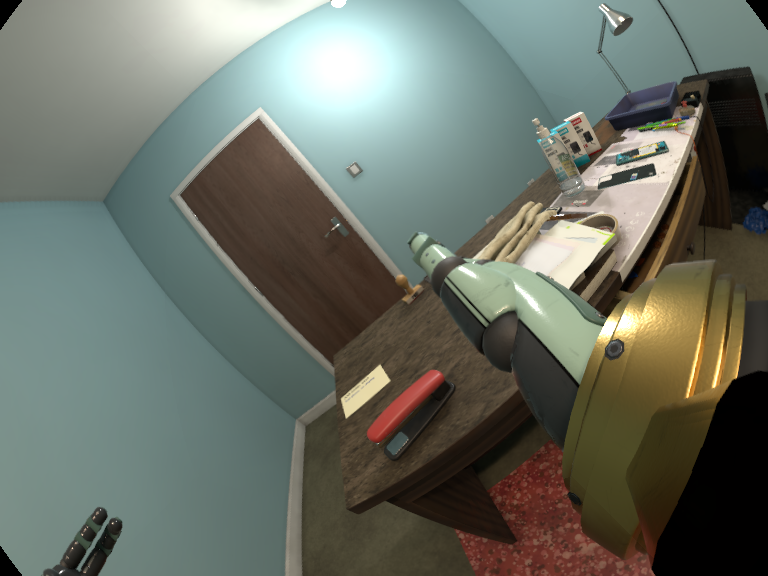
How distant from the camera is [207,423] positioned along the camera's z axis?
1.26m

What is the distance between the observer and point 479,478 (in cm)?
89.1

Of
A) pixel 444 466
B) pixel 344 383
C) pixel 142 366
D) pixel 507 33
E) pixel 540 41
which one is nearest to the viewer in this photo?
pixel 444 466

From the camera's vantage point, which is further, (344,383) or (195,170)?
(195,170)

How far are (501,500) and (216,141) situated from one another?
2.52 m

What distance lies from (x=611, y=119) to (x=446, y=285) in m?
1.08

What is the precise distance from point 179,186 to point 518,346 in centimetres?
219.6

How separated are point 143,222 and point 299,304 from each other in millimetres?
1416

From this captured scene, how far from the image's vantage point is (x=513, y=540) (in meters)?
0.56

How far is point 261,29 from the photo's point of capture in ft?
4.11

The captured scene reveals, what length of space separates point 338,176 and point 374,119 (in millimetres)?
488

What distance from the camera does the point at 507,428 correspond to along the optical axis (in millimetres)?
370

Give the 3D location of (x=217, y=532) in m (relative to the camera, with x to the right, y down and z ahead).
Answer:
(-0.753, 1.106, 0.747)

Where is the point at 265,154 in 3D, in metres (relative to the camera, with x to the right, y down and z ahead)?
(-0.797, -0.898, 1.611)

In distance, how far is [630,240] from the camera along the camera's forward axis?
0.33 metres

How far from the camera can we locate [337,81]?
5.148 ft

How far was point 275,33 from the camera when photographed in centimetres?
136.4

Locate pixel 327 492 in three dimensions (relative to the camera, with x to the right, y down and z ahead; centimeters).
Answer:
(-33.4, 120.8, 131.5)

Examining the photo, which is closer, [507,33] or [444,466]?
[444,466]

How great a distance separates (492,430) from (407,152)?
183.5 cm

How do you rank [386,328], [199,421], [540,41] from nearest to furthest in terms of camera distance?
[386,328] → [199,421] → [540,41]

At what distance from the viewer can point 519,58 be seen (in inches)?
64.98

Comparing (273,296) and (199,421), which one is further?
(273,296)
